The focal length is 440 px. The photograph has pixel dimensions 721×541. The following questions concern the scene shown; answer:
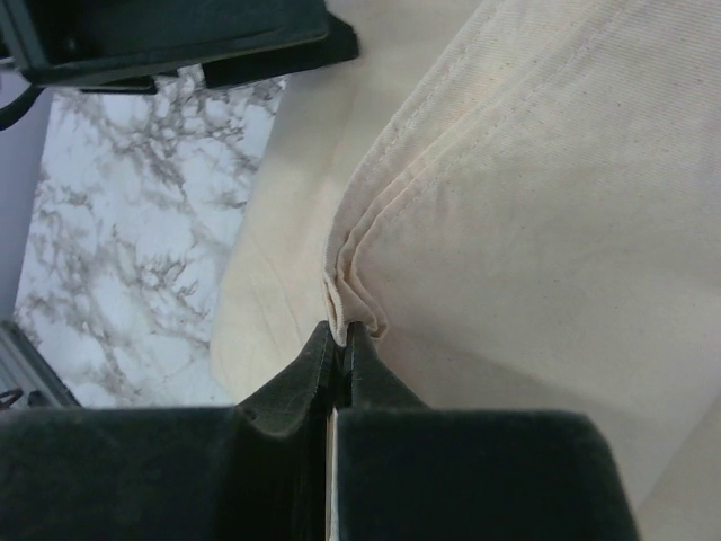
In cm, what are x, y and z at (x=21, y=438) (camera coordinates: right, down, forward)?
(-2.5, 1.2, 3.2)

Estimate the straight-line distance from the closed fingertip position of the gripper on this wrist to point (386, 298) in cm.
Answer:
3.8

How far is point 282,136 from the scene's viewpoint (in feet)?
0.79

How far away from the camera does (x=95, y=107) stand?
531 mm

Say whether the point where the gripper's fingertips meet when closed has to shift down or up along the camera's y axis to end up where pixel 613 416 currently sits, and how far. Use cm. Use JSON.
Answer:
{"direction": "down", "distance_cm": 3.3}

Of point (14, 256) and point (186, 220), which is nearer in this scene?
point (186, 220)

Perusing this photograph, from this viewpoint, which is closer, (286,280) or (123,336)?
(286,280)

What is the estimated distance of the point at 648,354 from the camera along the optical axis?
0.15 metres

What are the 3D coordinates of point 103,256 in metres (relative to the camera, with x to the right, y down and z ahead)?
(-0.301, -0.020, 0.505)

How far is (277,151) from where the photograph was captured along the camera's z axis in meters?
0.24

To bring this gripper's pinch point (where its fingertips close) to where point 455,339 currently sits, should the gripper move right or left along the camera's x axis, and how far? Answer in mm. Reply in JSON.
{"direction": "right", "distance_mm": 44}

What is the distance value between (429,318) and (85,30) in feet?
0.50

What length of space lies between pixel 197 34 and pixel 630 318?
0.562 ft

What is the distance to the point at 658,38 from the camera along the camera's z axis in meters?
0.14

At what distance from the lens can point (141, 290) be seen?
0.45 m

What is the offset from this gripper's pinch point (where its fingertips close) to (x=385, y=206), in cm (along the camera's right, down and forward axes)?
(1.4, -4.6, 2.7)

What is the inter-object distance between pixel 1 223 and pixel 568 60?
79.1cm

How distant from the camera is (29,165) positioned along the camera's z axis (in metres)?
0.65

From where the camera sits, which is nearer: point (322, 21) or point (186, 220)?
point (322, 21)

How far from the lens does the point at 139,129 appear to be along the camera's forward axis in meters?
0.47

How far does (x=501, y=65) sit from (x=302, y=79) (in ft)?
0.37

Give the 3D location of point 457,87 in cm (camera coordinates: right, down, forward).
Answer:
(3.6, -7.1, 16.7)

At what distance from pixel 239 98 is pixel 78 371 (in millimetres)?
392

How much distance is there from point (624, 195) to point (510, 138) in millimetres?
45

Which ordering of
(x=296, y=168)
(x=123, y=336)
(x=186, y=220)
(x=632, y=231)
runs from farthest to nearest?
1. (x=123, y=336)
2. (x=186, y=220)
3. (x=296, y=168)
4. (x=632, y=231)

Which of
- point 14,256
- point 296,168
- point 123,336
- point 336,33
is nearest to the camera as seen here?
point 336,33

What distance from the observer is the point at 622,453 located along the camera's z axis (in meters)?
0.16
